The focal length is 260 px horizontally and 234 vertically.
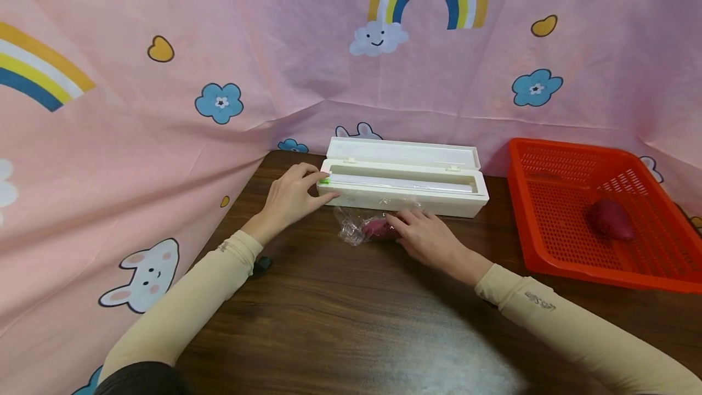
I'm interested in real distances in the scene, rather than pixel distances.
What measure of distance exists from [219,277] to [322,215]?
277 millimetres

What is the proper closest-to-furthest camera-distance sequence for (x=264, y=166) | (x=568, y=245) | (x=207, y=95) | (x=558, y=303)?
1. (x=558, y=303)
2. (x=207, y=95)
3. (x=568, y=245)
4. (x=264, y=166)

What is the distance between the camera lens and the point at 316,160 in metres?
0.711

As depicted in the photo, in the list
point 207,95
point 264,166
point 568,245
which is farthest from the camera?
point 264,166

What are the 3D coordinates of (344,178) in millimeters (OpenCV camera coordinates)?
(-36, -41, 553)

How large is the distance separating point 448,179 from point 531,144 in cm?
21.8

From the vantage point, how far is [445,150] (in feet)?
1.971

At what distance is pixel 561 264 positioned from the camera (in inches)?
15.46

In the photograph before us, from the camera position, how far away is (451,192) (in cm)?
52.9

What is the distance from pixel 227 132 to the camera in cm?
49.8

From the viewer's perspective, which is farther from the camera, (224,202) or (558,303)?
(224,202)

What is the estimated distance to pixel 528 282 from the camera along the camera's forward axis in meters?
0.352

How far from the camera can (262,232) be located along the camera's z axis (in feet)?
1.395

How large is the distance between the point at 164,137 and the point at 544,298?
22.76 inches

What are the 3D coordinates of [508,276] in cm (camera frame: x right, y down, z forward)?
(20.2, 12.2, 36.1)

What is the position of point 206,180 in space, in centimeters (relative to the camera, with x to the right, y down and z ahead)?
(-29.1, -3.3, 49.5)

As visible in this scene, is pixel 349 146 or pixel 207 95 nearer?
pixel 207 95

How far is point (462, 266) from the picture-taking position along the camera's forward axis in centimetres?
38.5

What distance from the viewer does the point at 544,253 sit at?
40.0 cm

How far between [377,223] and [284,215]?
17.1 centimetres

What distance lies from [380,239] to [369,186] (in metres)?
0.116

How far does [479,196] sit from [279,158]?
503mm

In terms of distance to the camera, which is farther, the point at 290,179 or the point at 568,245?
the point at 568,245
